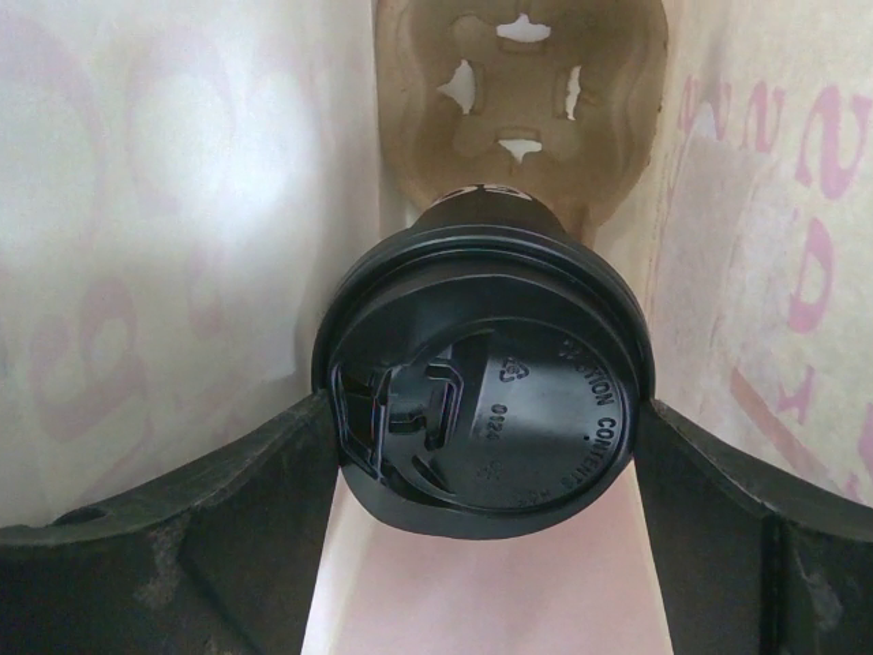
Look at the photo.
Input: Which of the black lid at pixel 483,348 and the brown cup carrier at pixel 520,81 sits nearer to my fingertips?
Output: The black lid.
